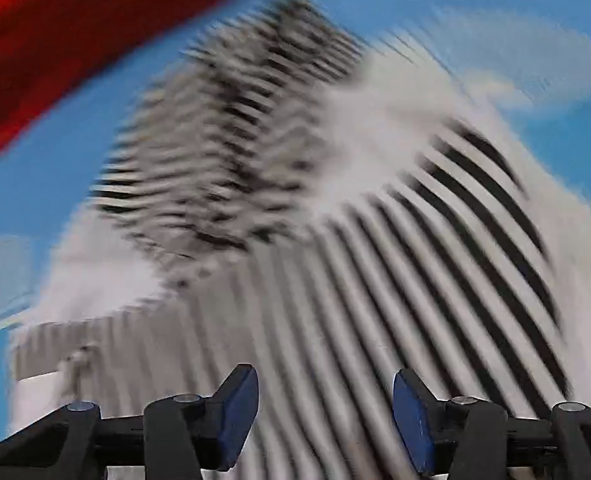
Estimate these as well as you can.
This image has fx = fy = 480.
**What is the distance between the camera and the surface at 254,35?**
16.6 inches

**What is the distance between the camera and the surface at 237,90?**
15.4 inches

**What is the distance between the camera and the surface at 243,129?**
14.6 inches

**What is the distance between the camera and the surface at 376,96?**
13.9 inches

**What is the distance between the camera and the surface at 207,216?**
13.4 inches

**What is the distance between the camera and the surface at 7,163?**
26.9 inches

